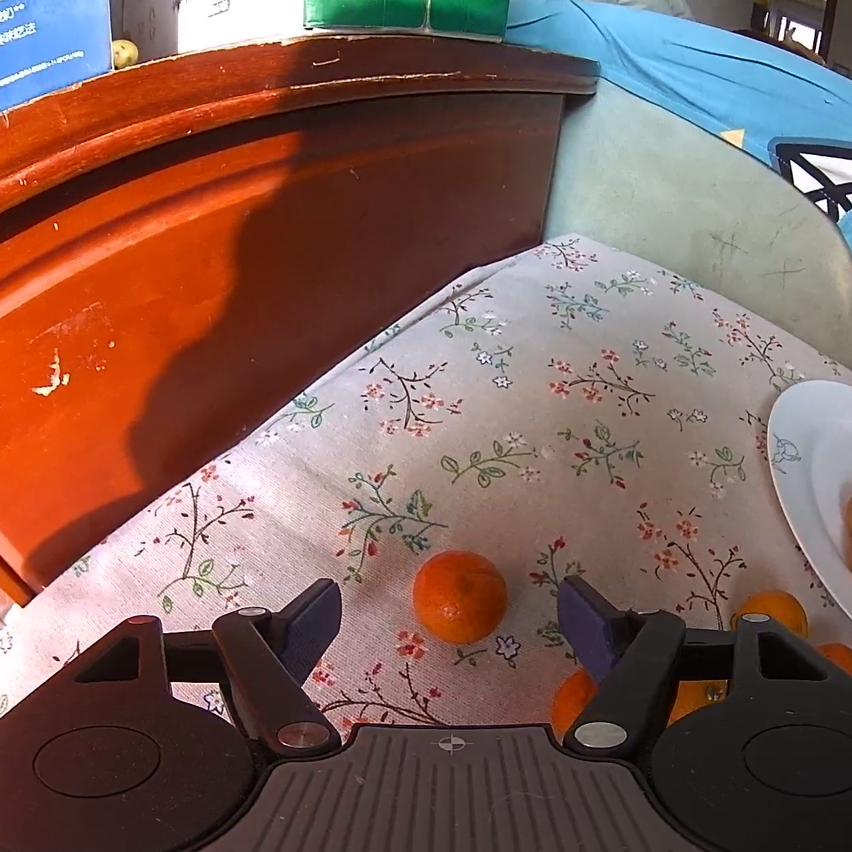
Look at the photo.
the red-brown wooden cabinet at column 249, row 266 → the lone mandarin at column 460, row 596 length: 0.156 m
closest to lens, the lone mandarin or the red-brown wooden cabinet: the lone mandarin
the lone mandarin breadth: 0.033 m
